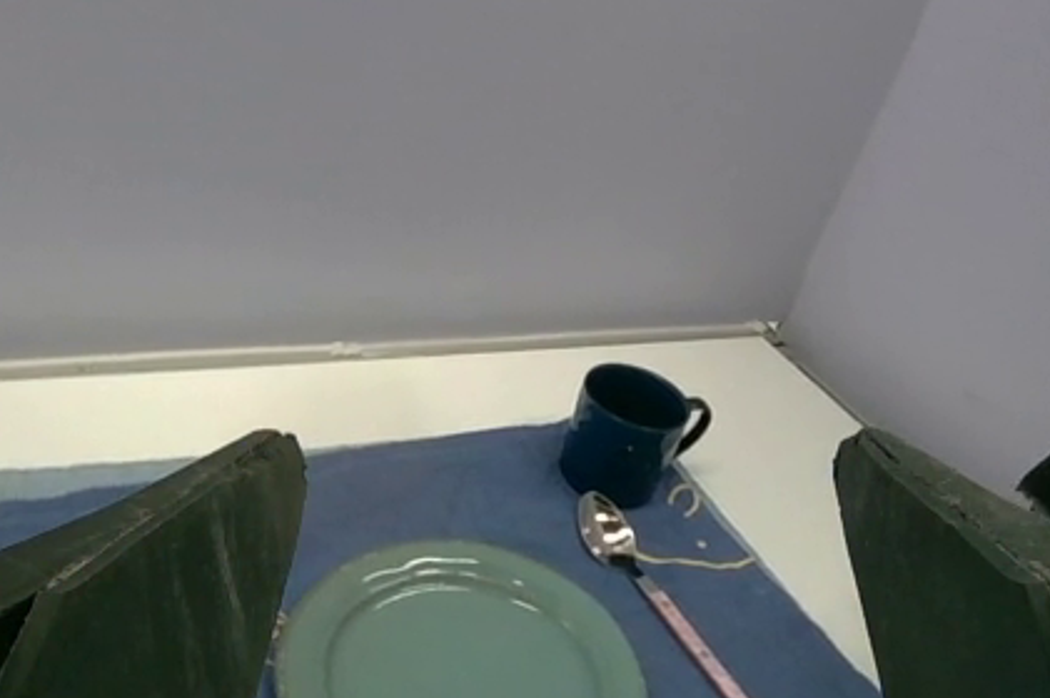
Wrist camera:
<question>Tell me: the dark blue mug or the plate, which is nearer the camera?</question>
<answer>the plate</answer>
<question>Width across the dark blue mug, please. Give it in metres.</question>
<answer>approximately 0.092 metres</answer>
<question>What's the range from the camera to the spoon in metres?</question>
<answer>approximately 0.724 metres</answer>
